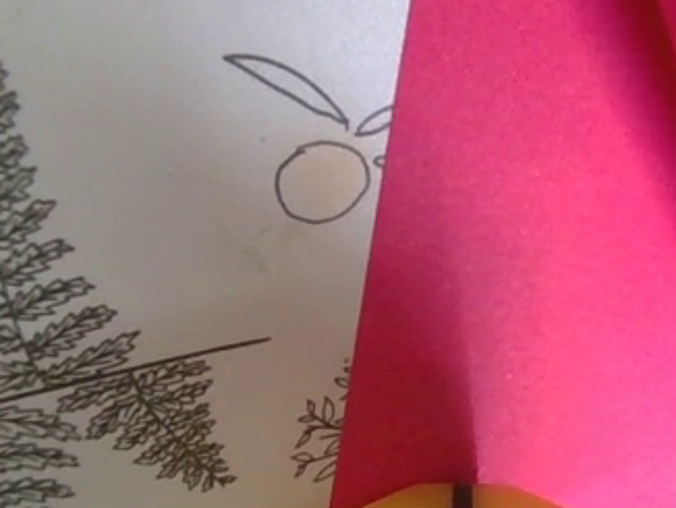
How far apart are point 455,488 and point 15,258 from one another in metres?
0.050

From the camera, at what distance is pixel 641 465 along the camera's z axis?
9.8 cm

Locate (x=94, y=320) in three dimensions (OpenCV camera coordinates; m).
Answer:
(-0.021, 0.006, 0.074)

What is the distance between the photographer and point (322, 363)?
82 millimetres

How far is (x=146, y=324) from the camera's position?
7.5 centimetres

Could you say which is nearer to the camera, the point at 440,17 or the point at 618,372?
the point at 440,17

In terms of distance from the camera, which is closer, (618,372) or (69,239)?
(69,239)

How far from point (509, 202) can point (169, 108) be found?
33 mm

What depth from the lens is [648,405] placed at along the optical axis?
9.4cm

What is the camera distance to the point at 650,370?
3.61 inches

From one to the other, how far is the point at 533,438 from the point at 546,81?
42 mm

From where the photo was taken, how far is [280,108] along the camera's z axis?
0.231 feet

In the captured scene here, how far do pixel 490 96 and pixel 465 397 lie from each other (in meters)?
0.033

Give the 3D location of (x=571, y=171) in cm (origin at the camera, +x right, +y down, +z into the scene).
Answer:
(2.3, -0.8, 7.9)

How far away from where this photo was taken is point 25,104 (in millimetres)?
65

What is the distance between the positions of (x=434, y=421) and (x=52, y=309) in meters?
0.040

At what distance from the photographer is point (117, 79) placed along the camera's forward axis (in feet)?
0.217

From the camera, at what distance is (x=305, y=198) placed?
7.4 centimetres

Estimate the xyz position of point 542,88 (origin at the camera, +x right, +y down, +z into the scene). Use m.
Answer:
(0.019, -0.016, 0.074)
